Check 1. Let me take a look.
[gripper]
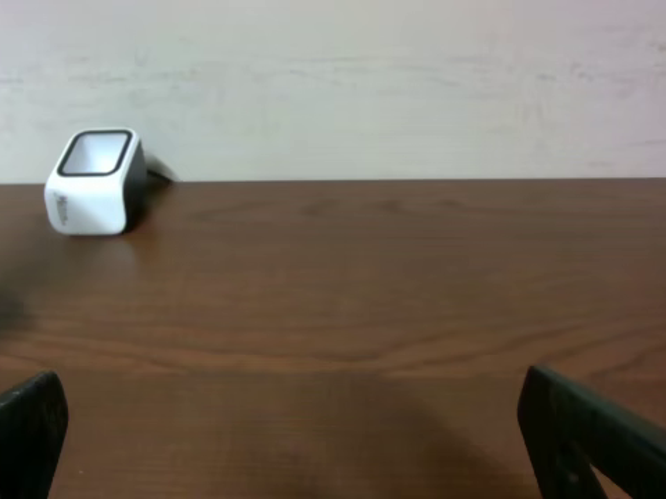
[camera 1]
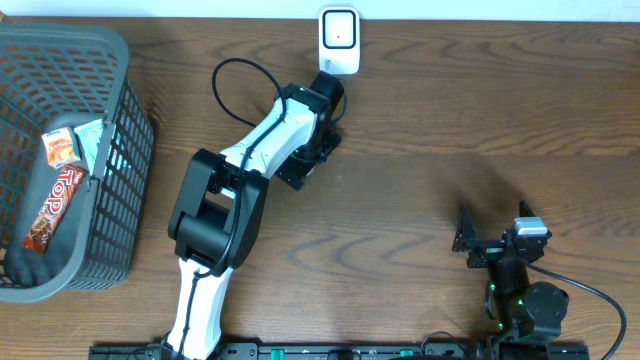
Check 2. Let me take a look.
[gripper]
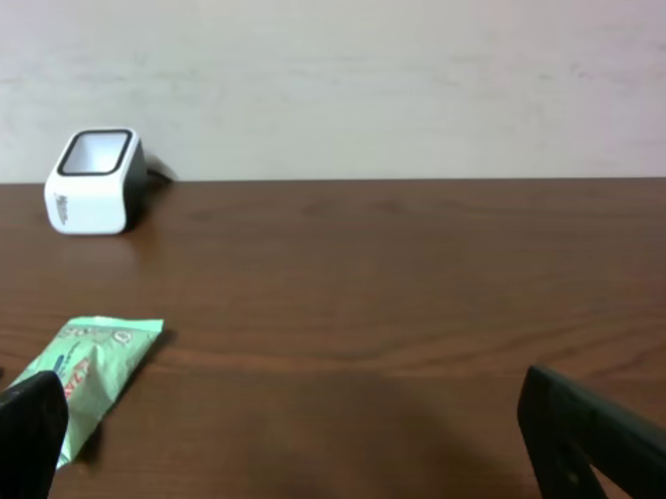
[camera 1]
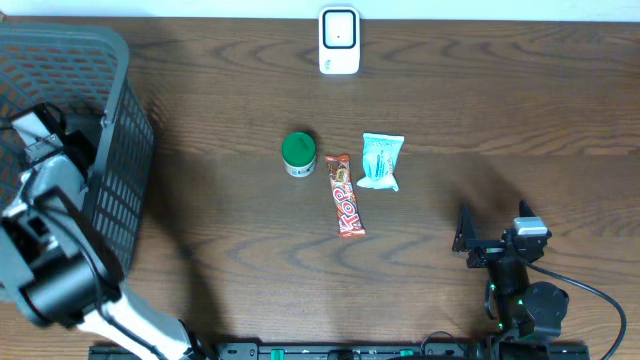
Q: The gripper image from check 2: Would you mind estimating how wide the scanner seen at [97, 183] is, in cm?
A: approximately 11.2 cm
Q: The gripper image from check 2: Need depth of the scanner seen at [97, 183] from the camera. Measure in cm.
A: approximately 46.2 cm
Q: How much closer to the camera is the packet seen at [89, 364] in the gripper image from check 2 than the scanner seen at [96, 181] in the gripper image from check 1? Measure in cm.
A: 17.7 cm
